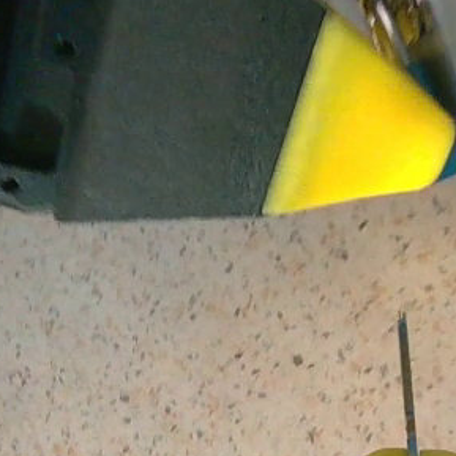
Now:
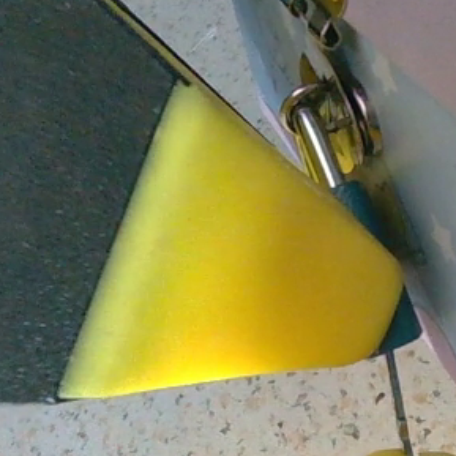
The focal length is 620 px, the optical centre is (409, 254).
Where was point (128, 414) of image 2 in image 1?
[137, 269]
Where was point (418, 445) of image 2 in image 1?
[399, 257]
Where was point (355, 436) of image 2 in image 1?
[344, 257]
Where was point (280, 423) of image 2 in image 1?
[277, 257]
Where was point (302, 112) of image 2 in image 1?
moved
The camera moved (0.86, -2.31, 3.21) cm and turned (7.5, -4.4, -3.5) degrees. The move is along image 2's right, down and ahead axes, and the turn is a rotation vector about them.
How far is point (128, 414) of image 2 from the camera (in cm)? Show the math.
In image 1: (137, 269)
Lens distortion: small
Without the rotation = (137, 269) rotated by (-7.5, 4.4, 3.5) degrees = (187, 334)
Disparity in y = 334 − 414 = -80 px
Pixels from centre = 334 − 254 = 80 px
Depth = (focal length × move down − pixels from centre × move ahead) / disparity = (620 × (-2.31) − 80 × 3.21) / (-80) = (-1432.2 − 256.8) / (-80) = -1689 / (-80) = 21.1 cm
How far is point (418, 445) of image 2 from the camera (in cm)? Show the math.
In image 1: (399, 257)
Lens distortion: small
Without the rotation = (399, 257) rotated by (-7.5, 4.4, 3.5) degrees = (444, 340)
Disparity in y = 340 − 445 = -105 px
Pixels from centre = 340 − 254 = 86 px
Depth = (focal length × move down − pixels from centre × move ahead) / disparity = (620 × (-2.31) − 86 × 3.21) / (-105) = (-1432.2 − 276.06) / (-105) = -1708.26 / (-105) = 16.3 cm
